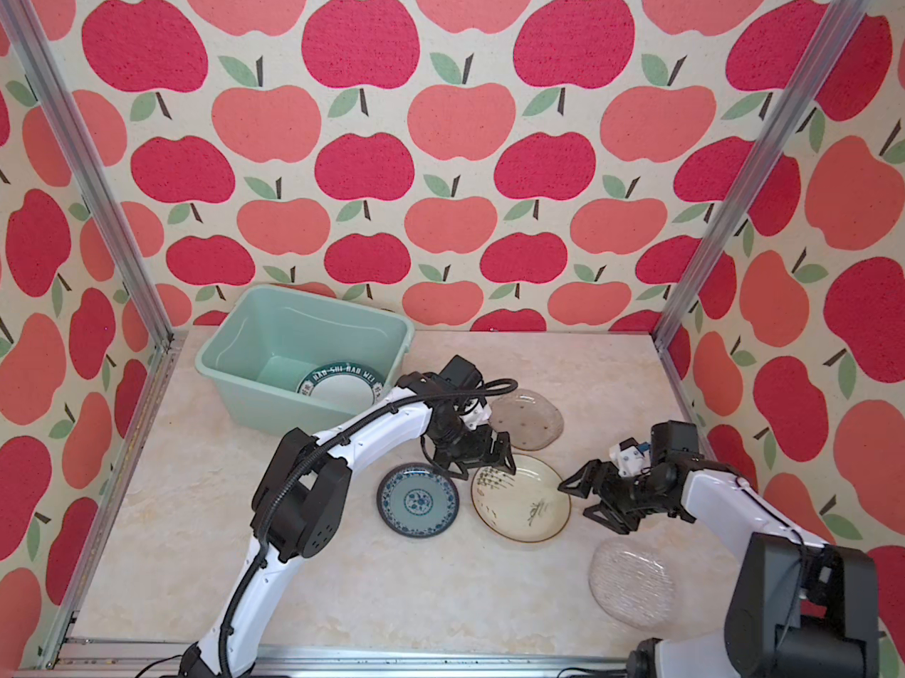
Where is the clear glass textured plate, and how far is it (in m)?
(635, 583), 0.869 m
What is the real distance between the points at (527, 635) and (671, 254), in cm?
82.3
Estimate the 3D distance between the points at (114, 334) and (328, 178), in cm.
54.1
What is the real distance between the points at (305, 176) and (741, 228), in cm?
83.9
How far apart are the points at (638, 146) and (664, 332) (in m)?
0.48
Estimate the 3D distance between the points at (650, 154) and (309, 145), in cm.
62.1
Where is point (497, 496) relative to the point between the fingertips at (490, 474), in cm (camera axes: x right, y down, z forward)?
2.2, 4.8, 4.4
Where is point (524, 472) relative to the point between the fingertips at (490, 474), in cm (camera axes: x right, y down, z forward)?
7.9, 0.7, 6.8
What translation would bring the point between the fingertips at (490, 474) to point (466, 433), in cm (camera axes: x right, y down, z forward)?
-5.4, -8.0, -8.0
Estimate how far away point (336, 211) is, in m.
1.04
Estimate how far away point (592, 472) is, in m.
0.83
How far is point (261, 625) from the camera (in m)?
0.66
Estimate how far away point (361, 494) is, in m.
0.97
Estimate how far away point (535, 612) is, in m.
0.84
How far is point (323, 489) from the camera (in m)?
0.57
